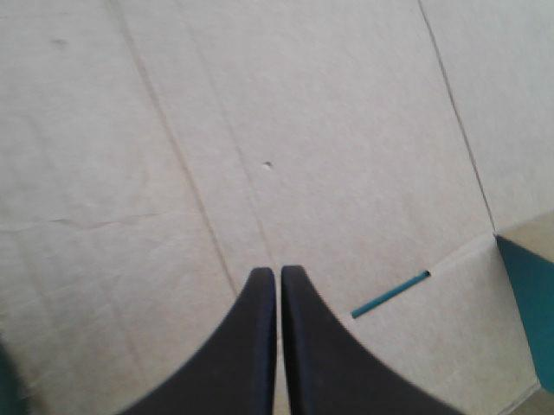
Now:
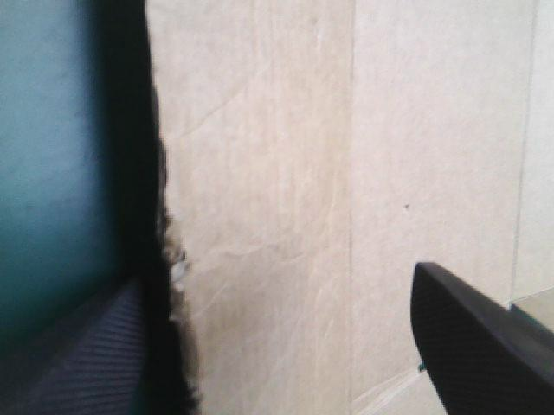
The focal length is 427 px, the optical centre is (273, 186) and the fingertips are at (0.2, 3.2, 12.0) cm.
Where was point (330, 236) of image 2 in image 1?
[156, 205]
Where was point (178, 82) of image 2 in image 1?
out of view
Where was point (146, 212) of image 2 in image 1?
out of view
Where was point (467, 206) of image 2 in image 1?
[364, 145]
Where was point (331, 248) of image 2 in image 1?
[162, 214]
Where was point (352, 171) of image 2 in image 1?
[177, 146]
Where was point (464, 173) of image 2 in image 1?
[343, 115]
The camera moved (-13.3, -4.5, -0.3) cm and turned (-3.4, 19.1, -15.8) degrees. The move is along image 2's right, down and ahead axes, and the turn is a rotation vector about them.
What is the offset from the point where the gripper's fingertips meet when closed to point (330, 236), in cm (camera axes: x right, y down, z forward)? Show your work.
Match in image 1: (156, 205)
Lens distortion: small
Corrected for the turn = (156, 205) rotated by (3.4, -19.1, 15.8) degrees = (-15, 121)
Parallax in x = -15 − 330 = -345 px
Pixels from centre = -15 − 273 = -288 px
Depth = (focal length × move right − pixels from centre × move ahead) / parallax = (427 × (-13.3) − (-288) × (-0.3)) / (-345) = (-5679.1 − 86.4) / (-345) = -5765.5 / (-345) = 16.7 cm
Right of the camera = (x − centre x) × depth / focal length = (330 − 273) × 16.7 / 427 = 2.2 cm
Down from the camera = (y − centre y) × depth / focal length = (236 − 186) × 16.7 / 427 = 2.0 cm
Offset = (right, down, depth) − fingertips = (2.2, 2.0, 16.7) − (0.2, 3.2, 12.0) = (2.0, -1.2, 4.7) cm
Is that point where the fingertips would close? no
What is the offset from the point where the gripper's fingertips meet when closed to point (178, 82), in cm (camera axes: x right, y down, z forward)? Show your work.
Match in image 1: out of view, so can't triangulate
Estimated depth ≈ 12.3 cm
Right of the camera = (x − centre x) × depth / focal length = (178 − 273) × 12.3 / 427 = -2.7 cm
Down from the camera = (y − centre y) × depth / focal length = (82 − 186) × 12.3 / 427 = -3.0 cm
Offset = (right, down, depth) − fingertips = (-2.7, -3.0, 12.3) − (0.2, 3.2, 12.0) = (-2.9, -6.2, 0.3) cm
Is that point where the fingertips would close? no
